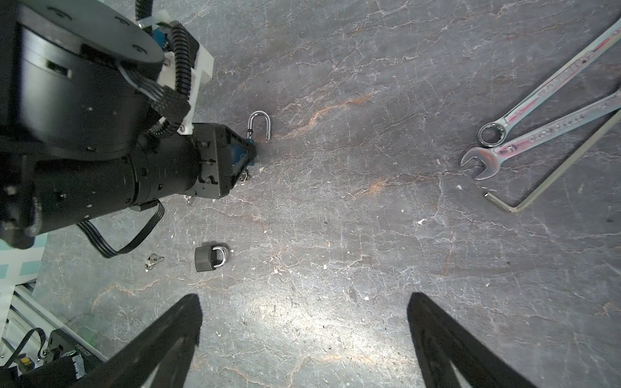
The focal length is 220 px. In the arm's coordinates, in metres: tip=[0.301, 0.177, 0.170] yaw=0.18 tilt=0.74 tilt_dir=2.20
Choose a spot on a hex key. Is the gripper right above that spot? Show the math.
Hex key: pixel (555, 176)
Spot straight below the gripper: (356, 260)
Offset right in the image ≈ 0.173 m
Offset up in the image ≈ 0.073 m
Image right, in the arm's axes = (cos(yaw), sin(yaw)) = (cos(0.18), sin(0.18)) = (0.984, 0.179)
Image up, in the arm's axes = (-sin(yaw), cos(yaw)) = (-0.179, 0.984)
Move = offset right × image right + offset up × image up = 0.173 × (0.984, 0.179) + 0.073 × (-0.179, 0.984) = (0.157, 0.103) m
Target = tip + move = (0.301, 0.177) + (0.157, 0.103) = (0.458, 0.280) m
Length of the move = √(0.157² + 0.103²) = 0.188 m
Lined up (within 0.02 m)? 0.188 ≥ 0.02, so no
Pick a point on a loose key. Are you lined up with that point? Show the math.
Loose key: pixel (154, 261)
Spot straight below the gripper: (356, 260)
Offset right in the image ≈ -0.322 m
Offset up in the image ≈ -0.015 m
Image right, in the arm's axes = (cos(yaw), sin(yaw)) = (cos(0.18), sin(0.18)) = (0.984, 0.179)
Image up, in the arm's axes = (-sin(yaw), cos(yaw)) = (-0.179, 0.984)
Move = offset right × image right + offset up × image up = -0.322 × (0.984, 0.179) + (-0.015) × (-0.179, 0.984) = (-0.314, -0.072) m
Target = tip + move = (0.301, 0.177) + (-0.314, -0.072) = (-0.013, 0.105) m
Length of the move = √((-0.314)² + (-0.072)²) = 0.322 m
Lined up (within 0.02 m)? 0.322 ≥ 0.02, so no
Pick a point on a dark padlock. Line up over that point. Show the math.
Dark padlock: pixel (206, 258)
Spot straight below the gripper: (356, 260)
Offset right in the image ≈ -0.202 m
Offset up in the image ≈ -0.004 m
Image right, in the arm's axes = (cos(yaw), sin(yaw)) = (cos(0.18), sin(0.18)) = (0.984, 0.179)
Image up, in the arm's axes = (-sin(yaw), cos(yaw)) = (-0.179, 0.984)
Move = offset right × image right + offset up × image up = -0.202 × (0.984, 0.179) + (-0.004) × (-0.179, 0.984) = (-0.198, -0.040) m
Target = tip + move = (0.301, 0.177) + (-0.198, -0.040) = (0.103, 0.137) m
Length of the move = √((-0.198)² + (-0.040)²) = 0.202 m
Lined up to begin with (within 0.02 m)? 0.202 ≥ 0.02, so no
